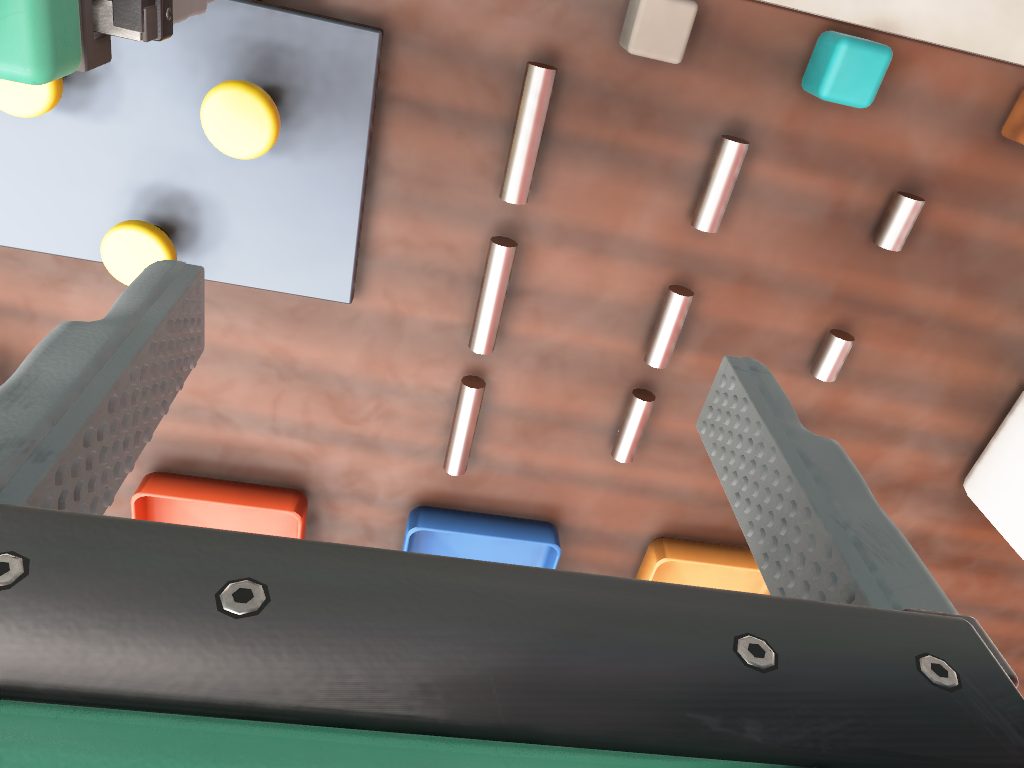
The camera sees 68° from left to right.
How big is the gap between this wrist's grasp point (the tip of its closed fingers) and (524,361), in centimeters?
31.4

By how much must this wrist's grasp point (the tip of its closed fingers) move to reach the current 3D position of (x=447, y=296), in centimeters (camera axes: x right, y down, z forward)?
(-3.0, -4.5, 28.7)

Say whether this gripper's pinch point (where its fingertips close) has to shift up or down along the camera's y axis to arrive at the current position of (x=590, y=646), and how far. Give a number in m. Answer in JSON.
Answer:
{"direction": "down", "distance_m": 0.032}

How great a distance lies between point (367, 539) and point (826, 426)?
0.335m

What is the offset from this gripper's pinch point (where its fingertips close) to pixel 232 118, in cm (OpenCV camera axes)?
(-12.3, -11.9, 19.2)

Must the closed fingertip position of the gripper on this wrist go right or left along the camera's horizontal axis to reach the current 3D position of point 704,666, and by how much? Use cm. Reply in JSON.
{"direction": "right", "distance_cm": 2.8}

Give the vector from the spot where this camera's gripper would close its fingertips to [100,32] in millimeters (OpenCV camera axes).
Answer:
(-120, -103, 71)

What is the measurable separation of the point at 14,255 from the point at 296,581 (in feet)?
1.473

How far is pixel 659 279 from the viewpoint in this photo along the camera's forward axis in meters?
0.453

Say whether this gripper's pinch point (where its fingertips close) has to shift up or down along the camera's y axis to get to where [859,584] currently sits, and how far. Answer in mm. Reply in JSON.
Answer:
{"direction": "down", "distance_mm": 36}

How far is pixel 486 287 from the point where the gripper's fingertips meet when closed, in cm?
27.5

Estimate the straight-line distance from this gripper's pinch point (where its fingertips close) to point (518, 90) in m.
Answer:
0.271

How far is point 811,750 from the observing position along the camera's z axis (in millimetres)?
68

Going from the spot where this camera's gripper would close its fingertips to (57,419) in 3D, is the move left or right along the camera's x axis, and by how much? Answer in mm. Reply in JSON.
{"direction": "left", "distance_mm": 53}

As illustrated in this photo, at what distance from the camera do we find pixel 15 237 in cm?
41.0

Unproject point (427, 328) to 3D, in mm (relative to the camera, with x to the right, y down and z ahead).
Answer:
(-52, -34, 462)

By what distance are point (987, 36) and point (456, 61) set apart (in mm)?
1198

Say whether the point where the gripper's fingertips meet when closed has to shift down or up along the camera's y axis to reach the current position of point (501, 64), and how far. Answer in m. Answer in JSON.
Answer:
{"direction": "up", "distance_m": 0.156}

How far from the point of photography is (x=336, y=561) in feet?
0.245

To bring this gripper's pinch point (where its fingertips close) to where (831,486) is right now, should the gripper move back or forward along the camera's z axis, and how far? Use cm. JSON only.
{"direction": "back", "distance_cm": 3.6}
